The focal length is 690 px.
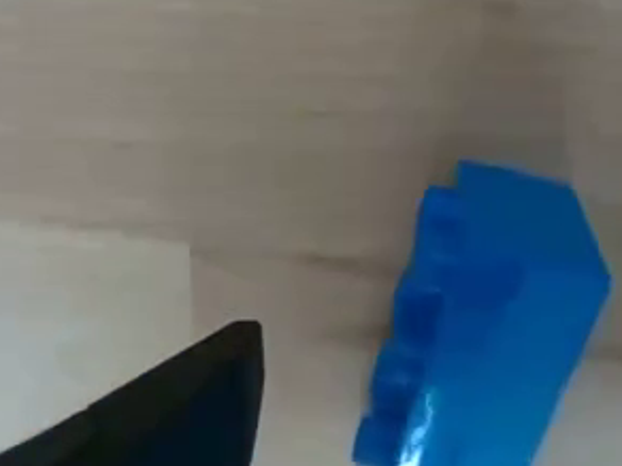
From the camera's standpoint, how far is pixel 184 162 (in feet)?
0.395

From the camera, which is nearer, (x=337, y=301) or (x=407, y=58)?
(x=407, y=58)

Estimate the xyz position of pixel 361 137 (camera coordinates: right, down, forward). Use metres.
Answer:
(0.009, -0.016, 0.116)

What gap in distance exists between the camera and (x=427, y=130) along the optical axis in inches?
4.51

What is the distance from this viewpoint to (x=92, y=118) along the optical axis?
0.116 m

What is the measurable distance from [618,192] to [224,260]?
2.81 inches

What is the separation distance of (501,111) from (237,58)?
0.143 ft

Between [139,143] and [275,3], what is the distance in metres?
0.033

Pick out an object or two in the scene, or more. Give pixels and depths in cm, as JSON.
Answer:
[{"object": "blue block", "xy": [480, 384], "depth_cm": 8.7}]

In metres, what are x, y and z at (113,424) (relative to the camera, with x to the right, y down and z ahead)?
(-0.019, 0.019, 0.071)

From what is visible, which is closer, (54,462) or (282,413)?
(54,462)

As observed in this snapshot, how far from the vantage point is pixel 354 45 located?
4.34 inches

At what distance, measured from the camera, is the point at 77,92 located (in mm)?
114

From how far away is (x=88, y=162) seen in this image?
0.120 m

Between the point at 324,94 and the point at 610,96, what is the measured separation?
4.6 cm

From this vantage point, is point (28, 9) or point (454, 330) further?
point (28, 9)

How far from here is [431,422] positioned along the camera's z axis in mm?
90

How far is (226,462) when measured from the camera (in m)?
0.086
